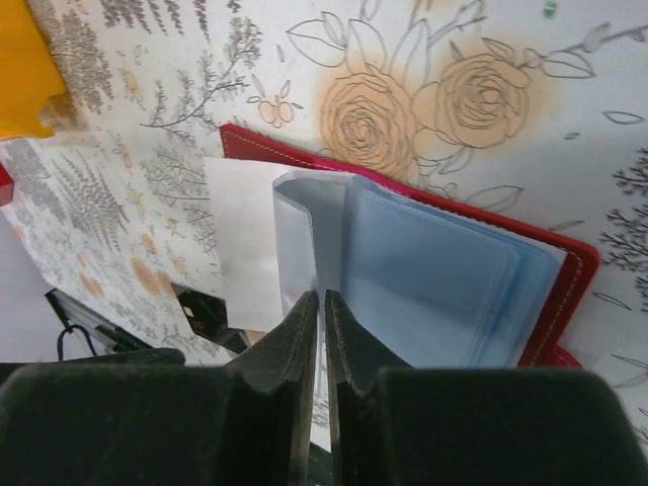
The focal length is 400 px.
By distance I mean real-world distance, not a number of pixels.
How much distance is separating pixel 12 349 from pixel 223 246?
73.7 centimetres

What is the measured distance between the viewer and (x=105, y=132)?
0.884 ft

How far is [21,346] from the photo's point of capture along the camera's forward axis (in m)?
0.717

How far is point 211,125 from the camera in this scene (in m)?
0.194

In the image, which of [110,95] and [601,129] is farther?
[110,95]

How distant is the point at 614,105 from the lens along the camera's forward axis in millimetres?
94

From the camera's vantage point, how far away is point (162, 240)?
29.6cm

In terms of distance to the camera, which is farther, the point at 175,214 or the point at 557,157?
the point at 175,214

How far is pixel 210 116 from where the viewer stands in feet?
0.628

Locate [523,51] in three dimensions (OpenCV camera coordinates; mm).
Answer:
(51, -50, 100)

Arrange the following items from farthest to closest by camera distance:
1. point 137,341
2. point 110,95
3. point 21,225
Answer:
point 21,225 > point 137,341 > point 110,95

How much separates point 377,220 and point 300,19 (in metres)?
0.076

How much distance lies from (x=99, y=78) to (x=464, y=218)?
9.13 inches

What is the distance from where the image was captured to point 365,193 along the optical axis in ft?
0.496

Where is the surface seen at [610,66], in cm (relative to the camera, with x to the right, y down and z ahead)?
(6.6, -4.2, 9.1)

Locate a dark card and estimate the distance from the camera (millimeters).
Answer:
(203, 313), 313 millimeters

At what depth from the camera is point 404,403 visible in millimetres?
32

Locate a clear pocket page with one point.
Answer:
(305, 218)

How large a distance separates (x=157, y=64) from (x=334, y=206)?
12.0 cm
